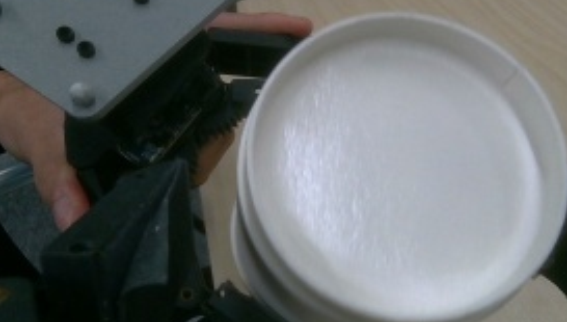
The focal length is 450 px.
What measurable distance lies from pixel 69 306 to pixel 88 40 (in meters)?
0.079

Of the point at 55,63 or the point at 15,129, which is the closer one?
the point at 55,63

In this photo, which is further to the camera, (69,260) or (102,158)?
(102,158)

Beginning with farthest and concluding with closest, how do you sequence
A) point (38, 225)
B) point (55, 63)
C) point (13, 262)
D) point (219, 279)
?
1. point (38, 225)
2. point (13, 262)
3. point (219, 279)
4. point (55, 63)

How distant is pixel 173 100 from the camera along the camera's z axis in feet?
0.540

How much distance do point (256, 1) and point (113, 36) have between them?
1.074ft

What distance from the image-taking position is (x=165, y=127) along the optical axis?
0.165 m

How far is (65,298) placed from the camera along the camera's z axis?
0.065 metres

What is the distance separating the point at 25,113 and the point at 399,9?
284 mm

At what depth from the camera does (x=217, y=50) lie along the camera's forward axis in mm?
184

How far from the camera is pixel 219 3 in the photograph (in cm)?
12.5

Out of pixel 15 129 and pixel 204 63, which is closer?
pixel 204 63

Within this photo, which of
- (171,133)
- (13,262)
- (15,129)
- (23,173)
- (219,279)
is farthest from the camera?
(23,173)

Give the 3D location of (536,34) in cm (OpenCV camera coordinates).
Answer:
(18.5, -9.3, 31.2)

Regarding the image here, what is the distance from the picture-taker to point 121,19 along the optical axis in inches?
4.82

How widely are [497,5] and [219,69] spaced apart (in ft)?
0.866

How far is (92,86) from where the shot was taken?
119 millimetres

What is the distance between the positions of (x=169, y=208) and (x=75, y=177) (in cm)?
10.9

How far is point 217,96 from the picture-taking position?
0.176 m

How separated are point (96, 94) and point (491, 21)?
1.022 ft

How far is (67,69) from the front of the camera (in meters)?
0.120

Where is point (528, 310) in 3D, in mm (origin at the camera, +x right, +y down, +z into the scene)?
(115, 70, 203)

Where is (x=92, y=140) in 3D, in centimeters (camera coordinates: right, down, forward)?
(-6.7, -0.7, 16.4)
